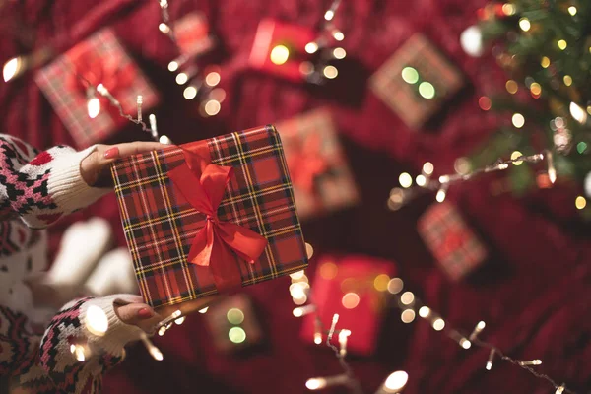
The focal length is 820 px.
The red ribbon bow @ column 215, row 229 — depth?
~107.9 cm

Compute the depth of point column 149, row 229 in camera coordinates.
~108.0 cm

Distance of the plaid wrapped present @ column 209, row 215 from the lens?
~107.8 cm

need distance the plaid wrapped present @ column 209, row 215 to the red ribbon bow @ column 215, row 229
~2.1 cm

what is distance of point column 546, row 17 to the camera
~123.0 cm

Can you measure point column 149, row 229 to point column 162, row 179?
~6.9 cm

